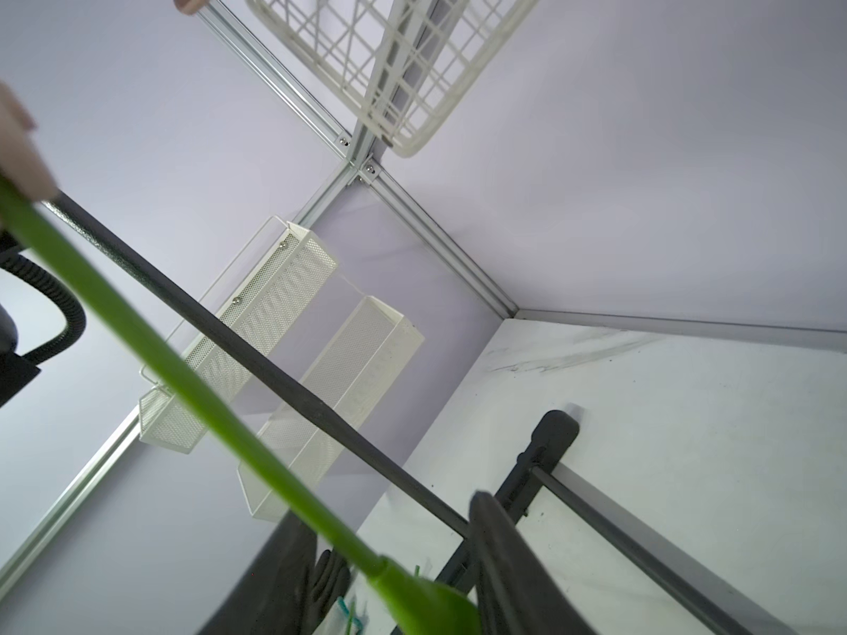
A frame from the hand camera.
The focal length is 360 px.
Relative to the camera, the green stem @ x=319, y=519 sits at a depth of 3 inches.
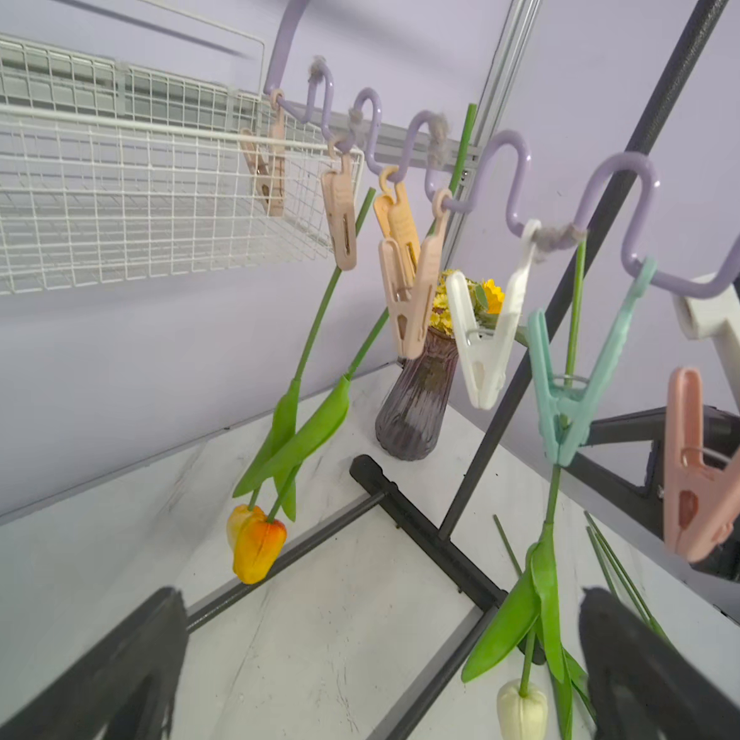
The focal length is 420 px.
Relative to the camera, the orange clothespin @ x=709, y=494 sits at a depth of 6 inches.
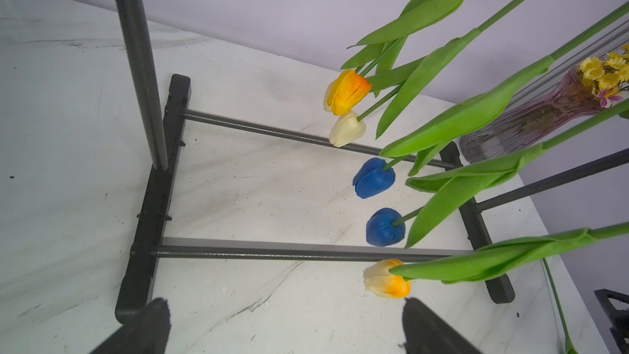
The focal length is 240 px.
Relative to the camera, the blue tulip @ x=383, y=234 sits at a depth of 10 inches.
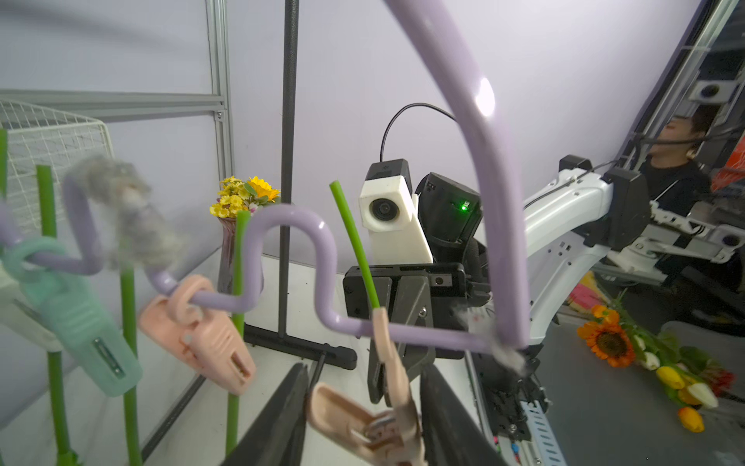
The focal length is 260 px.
Relative to the camera, the peach clothespin @ x=226, y=366 sits at a depth of 4 inches.
